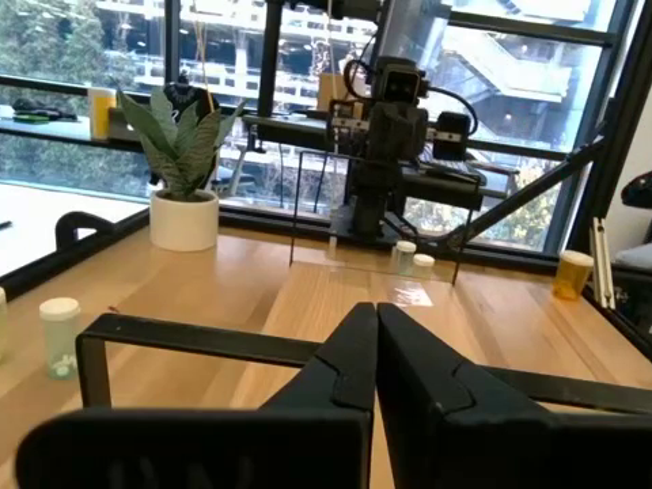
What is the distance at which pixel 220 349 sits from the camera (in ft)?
0.335

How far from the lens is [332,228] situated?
0.754m

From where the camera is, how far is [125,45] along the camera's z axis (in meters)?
2.126

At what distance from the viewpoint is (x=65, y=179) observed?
89.36 inches

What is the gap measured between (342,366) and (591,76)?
99.62 inches

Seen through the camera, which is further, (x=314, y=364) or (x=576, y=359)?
(x=576, y=359)

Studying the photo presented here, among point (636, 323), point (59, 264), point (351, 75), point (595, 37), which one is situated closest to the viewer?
point (59, 264)

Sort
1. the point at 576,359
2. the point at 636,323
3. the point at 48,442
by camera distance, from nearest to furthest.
the point at 48,442, the point at 576,359, the point at 636,323

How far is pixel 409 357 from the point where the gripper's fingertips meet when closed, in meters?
0.034

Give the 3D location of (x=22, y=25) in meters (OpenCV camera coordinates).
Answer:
(-1.447, -1.046, 2.125)

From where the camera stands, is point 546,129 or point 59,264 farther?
point 546,129

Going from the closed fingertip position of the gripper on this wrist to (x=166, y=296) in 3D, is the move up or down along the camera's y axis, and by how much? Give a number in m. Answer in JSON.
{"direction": "down", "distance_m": 0.040}

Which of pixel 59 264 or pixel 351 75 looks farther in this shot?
pixel 351 75

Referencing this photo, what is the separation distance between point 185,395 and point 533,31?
2.284 meters

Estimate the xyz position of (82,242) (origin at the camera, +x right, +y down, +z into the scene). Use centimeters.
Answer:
(-32.2, -0.2, 58.7)

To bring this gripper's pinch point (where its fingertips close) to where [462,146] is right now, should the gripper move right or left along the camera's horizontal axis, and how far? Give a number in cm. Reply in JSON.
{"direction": "right", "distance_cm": 16.6}

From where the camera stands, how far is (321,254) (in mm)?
702

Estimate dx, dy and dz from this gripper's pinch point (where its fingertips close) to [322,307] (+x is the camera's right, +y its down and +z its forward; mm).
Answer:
(-16, 42, 324)

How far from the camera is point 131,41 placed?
212.0 centimetres

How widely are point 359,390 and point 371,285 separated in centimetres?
43.0

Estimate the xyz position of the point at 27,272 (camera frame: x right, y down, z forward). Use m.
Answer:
(-0.329, 0.031, 0.489)

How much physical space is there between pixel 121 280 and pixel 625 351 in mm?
616

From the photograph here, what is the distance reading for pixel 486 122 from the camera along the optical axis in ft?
7.149

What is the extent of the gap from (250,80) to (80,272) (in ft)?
6.081

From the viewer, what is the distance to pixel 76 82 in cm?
218.6

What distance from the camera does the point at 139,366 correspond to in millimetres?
384

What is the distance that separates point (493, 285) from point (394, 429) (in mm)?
629
